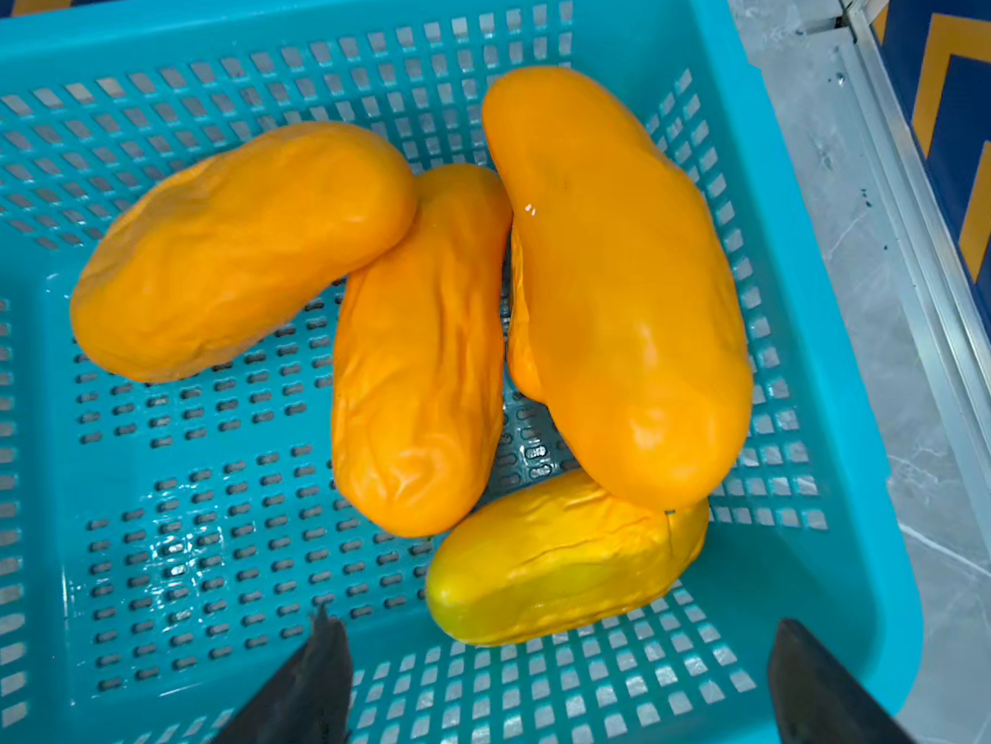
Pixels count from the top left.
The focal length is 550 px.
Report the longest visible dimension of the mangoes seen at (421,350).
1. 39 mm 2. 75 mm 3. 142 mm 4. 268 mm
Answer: 3. 142 mm
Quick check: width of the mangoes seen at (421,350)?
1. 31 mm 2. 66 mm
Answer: 2. 66 mm
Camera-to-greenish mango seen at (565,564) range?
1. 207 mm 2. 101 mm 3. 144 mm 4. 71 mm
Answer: 1. 207 mm
